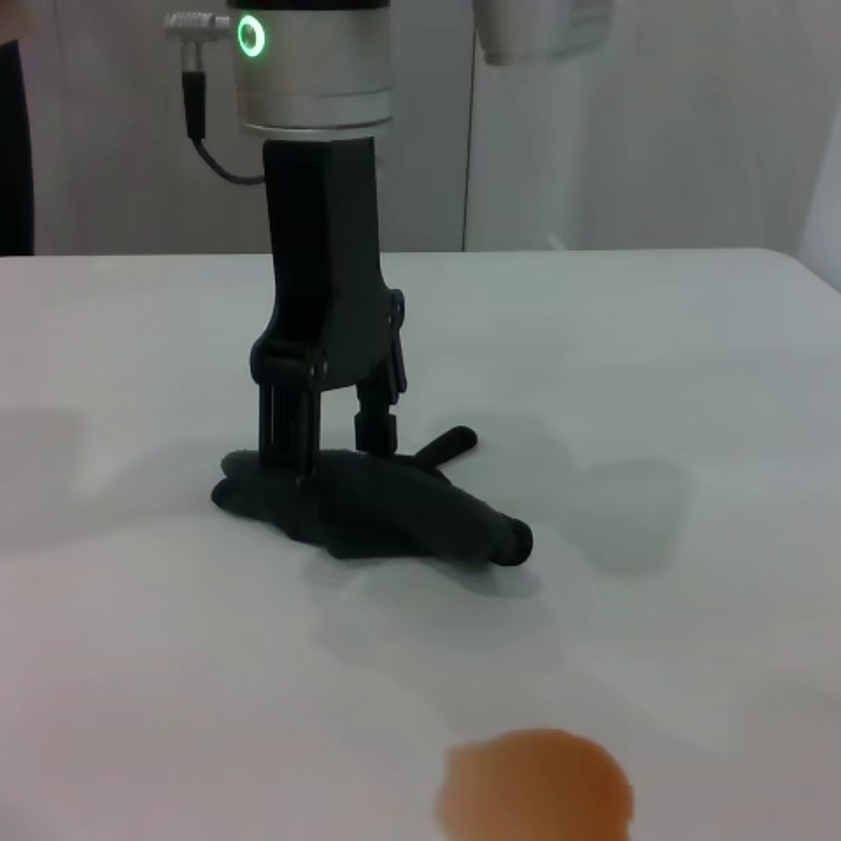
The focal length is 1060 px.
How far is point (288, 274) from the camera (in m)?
0.386
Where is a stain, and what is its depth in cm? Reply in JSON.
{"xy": [530, 784], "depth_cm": 35.8}
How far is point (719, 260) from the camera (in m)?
0.797
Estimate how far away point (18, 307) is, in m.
0.618
